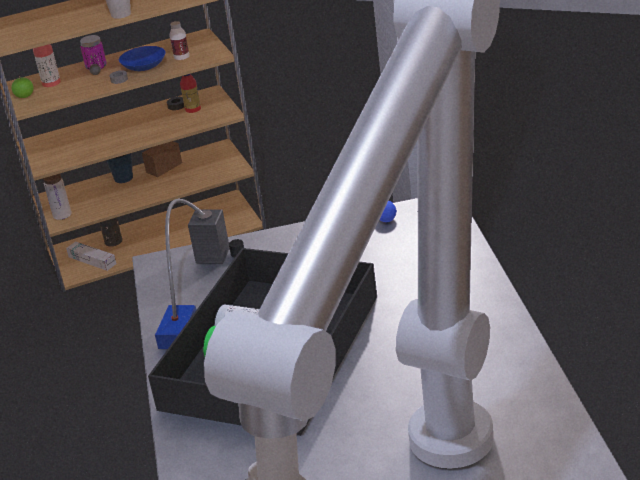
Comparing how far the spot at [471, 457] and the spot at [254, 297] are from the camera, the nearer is the spot at [471, 457].
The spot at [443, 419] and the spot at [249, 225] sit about 2.4 m from each other.
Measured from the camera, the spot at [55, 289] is 3.9 m away.
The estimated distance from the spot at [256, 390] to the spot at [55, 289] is 2.8 m.
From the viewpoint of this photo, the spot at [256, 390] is 1.3 m away.
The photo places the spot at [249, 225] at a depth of 4.1 m.
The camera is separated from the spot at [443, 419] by 1.8 m.
